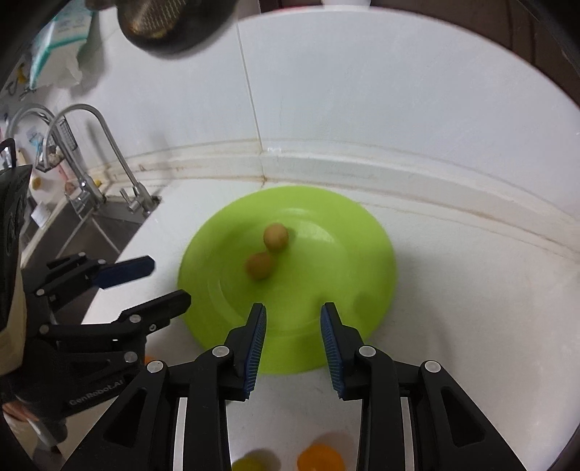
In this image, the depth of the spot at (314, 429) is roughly 13.0 cm.
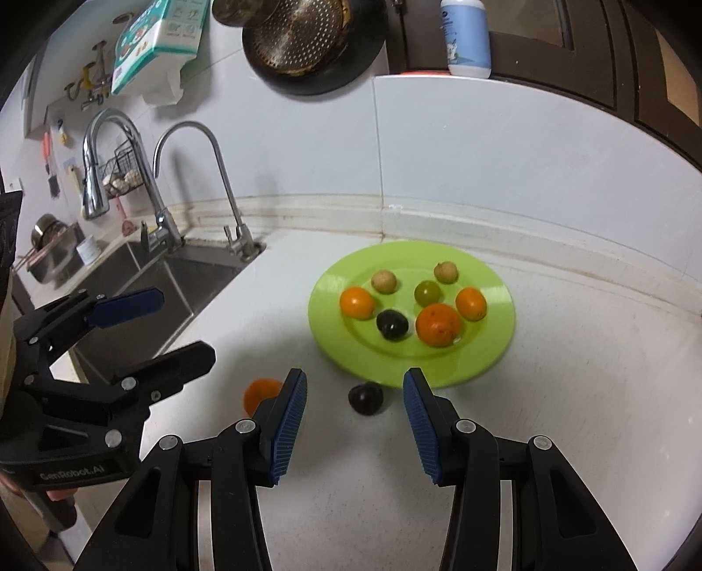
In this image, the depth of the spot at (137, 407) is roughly 7.4 cm.
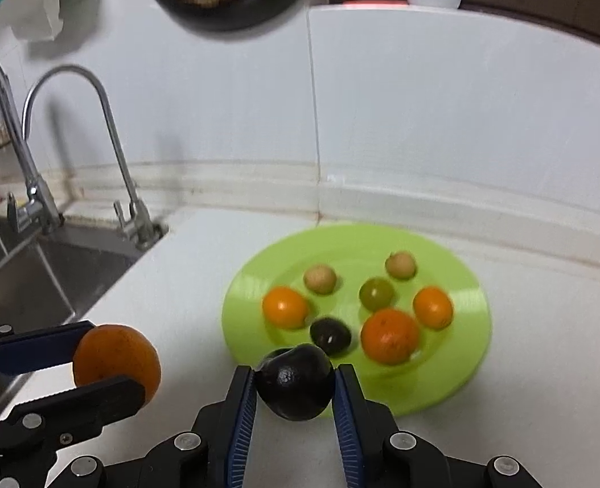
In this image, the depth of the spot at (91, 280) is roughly 37.8 cm.
